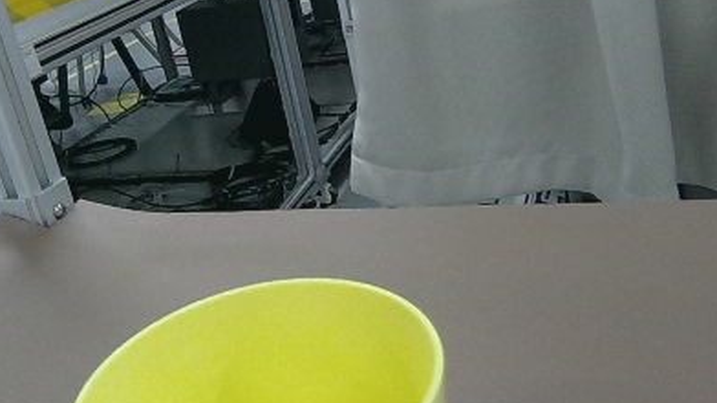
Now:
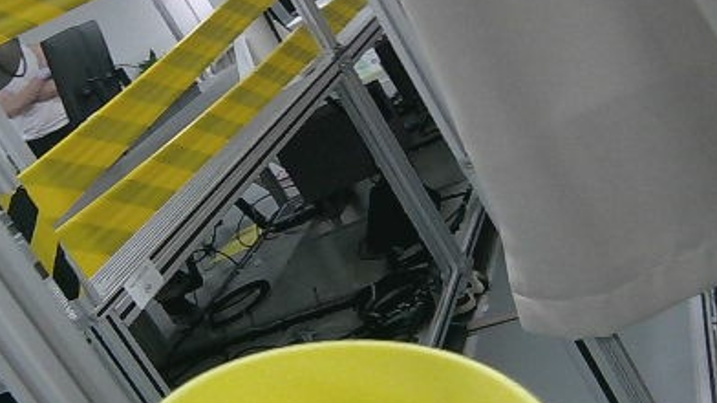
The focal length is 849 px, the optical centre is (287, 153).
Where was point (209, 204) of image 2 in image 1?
[103, 22]
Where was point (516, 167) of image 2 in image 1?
[388, 38]
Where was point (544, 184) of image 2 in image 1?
[406, 60]
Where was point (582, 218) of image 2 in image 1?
[428, 101]
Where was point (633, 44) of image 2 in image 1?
out of view
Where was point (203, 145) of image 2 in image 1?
out of view
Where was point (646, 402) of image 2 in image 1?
hidden
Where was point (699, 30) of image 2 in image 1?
out of view
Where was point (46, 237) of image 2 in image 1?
out of view
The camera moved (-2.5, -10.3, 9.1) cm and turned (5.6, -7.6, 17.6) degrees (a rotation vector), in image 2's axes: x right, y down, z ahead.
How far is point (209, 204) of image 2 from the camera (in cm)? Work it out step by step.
Match in image 1: (103, 22)
Lens distortion: small
Without the rotation = (103, 22) rotated by (-5.6, 7.6, -17.6) degrees = (200, 150)
Disparity in y = 150 − 204 = -54 px
Pixels from centre = 150 − 153 = -3 px
Depth = (focal length × move down − pixels from centre × move ahead) / disparity = (849 × (-10.3) − (-3) × 9.1) / (-54) = (-8744.7 − (-27.3)) / (-54) = -8717.4 / (-54) = 161.4 cm
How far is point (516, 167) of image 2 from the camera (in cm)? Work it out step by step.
Match in image 1: (388, 38)
Lens distortion: small
Without the rotation = (388, 38) rotated by (-5.6, 7.6, -17.6) degrees = (474, 76)
Disparity in y = 76 − 167 = -91 px
Pixels from centre = 76 − 153 = -77 px
Depth = (focal length × move down − pixels from centre × move ahead) / disparity = (849 × (-10.3) − (-77) × 9.1) / (-91) = (-8744.7 − (-700.7)) / (-91) = -8044 / (-91) = 88.4 cm
